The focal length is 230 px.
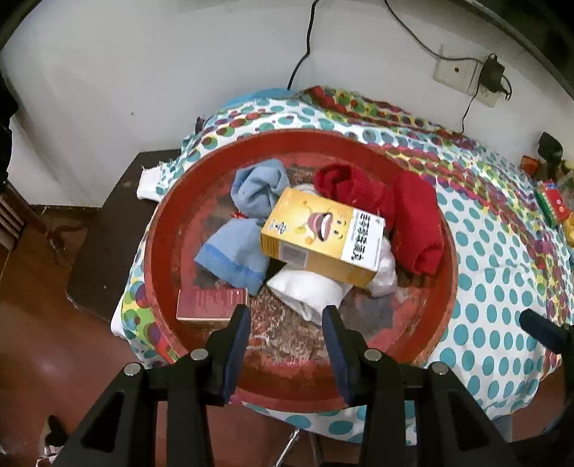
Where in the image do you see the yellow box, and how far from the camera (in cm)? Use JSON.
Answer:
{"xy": [323, 234], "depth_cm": 16.2}

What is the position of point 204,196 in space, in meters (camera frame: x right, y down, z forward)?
(-0.107, -0.049, 0.284)

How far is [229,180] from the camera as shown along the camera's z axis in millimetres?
299

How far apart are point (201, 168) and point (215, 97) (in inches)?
11.88

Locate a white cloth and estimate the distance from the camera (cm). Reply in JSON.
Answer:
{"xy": [308, 290], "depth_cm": 16.9}

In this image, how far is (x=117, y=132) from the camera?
0.545 metres

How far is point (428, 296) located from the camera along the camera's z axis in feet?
0.684

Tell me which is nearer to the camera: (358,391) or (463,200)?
(358,391)

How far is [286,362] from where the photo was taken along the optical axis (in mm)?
180

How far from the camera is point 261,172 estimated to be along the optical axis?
191mm

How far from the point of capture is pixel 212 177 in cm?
29.1

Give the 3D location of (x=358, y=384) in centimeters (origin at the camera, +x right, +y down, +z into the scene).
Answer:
(2.4, 5.1, 6.3)

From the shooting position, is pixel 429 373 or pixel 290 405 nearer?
pixel 429 373

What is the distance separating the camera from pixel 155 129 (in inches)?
21.07

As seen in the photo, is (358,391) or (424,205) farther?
(424,205)

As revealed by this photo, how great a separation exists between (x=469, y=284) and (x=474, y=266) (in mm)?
31

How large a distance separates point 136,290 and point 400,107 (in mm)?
565

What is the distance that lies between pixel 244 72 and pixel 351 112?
0.779 ft

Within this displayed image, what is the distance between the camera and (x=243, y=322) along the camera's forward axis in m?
0.099

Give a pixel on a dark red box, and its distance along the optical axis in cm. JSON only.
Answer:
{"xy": [207, 305], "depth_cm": 17.9}
